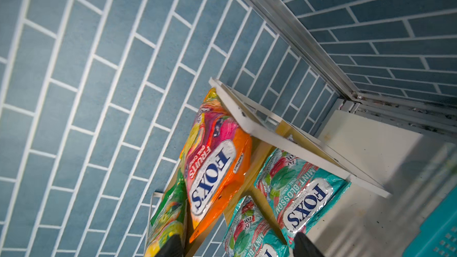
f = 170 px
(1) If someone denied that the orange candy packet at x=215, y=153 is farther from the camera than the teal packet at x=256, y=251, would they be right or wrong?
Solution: Right
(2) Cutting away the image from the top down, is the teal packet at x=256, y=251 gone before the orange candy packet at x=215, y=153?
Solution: No
